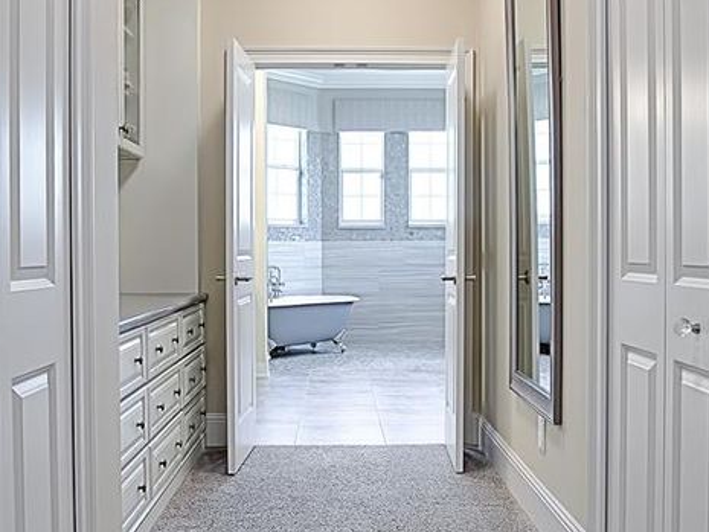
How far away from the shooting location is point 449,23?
15.9 ft

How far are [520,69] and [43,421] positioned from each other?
2.43 metres

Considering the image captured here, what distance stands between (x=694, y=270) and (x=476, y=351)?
9.58 ft

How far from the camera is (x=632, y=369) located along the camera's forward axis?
2.39m

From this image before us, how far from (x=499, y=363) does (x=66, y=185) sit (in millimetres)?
2655

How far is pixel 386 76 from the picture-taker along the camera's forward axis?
932 centimetres

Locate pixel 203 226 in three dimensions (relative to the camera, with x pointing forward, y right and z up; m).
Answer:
(4.80, -0.78, 0.20)

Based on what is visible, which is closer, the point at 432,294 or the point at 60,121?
the point at 60,121

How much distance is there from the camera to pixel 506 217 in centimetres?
401

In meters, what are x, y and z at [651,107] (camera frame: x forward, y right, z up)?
(2.23, 0.72, 0.38)

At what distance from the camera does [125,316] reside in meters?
3.35

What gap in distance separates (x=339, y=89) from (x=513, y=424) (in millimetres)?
6271

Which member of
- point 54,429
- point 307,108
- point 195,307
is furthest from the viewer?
point 307,108

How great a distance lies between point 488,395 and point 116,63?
2.70 meters

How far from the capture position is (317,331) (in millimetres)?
8872

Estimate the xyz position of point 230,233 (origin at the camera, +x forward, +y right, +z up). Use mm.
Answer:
(4248, -565, 146)

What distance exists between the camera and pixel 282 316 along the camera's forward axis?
28.1ft

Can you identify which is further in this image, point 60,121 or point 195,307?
point 195,307

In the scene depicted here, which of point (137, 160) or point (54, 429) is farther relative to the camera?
point (137, 160)

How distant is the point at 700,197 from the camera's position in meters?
1.93

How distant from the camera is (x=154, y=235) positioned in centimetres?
477

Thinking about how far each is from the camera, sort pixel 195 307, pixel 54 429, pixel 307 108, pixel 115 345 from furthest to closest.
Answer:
pixel 307 108 > pixel 195 307 > pixel 115 345 > pixel 54 429

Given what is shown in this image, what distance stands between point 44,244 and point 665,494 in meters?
1.50
